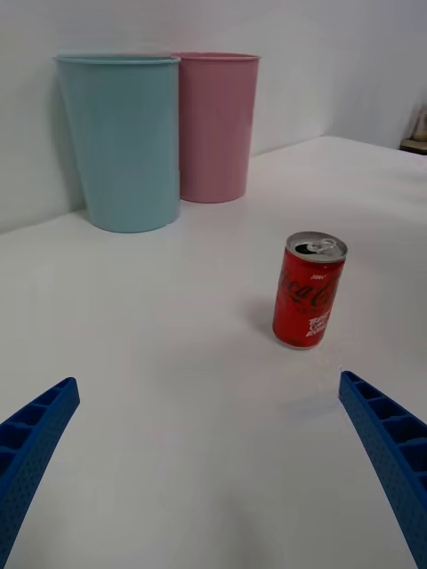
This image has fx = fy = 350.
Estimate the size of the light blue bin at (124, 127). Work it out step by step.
Physical size ≈ 25.9 cm
Edge pixels: (117, 56), (117, 231)
Size in pixels = 231 - 56 = 175 px
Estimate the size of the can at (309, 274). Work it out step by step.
Physical size ≈ 10.9 cm
Edge pixels: (292, 345), (320, 233)
Size in pixels = √((320 - 292)² + (345 - 233)²) = 115 px
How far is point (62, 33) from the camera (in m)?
0.470
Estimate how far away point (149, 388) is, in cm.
30.2
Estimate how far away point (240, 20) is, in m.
0.656
